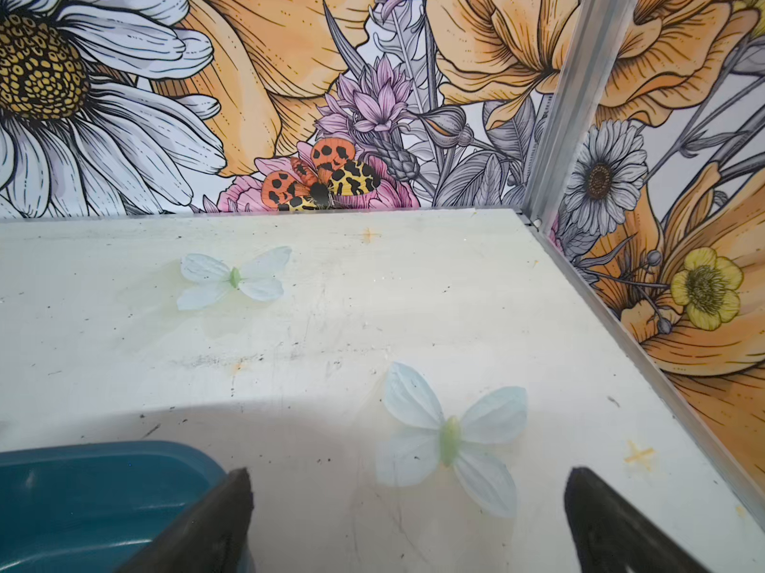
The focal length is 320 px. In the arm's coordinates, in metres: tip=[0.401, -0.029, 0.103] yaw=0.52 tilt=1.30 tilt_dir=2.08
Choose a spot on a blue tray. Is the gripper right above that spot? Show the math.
Blue tray: at (65, 510)
Spot straight below the gripper: (396, 566)
Gap right in the image ≈ -0.145 m
Gap up in the image ≈ 0.012 m
Image right, in the arm's axes = (cos(yaw), sin(yaw)) = (cos(0.52), sin(0.52)) = (0.868, 0.497)
Image up, in the arm's axes = (-sin(yaw), cos(yaw)) = (-0.497, 0.868)
Move = gap right · image right + gap up · image up = -0.145 · (0.868, 0.497) + 0.012 · (-0.497, 0.868) = (-0.132, -0.062) m
Goal = tip + move = (0.401, -0.029) + (-0.132, -0.062) = (0.269, -0.091) m
Distance to move = √((-0.132)² + (-0.062)²) = 0.146 m
Lined up (within 0.02 m)? 0.146 ≥ 0.02, so no
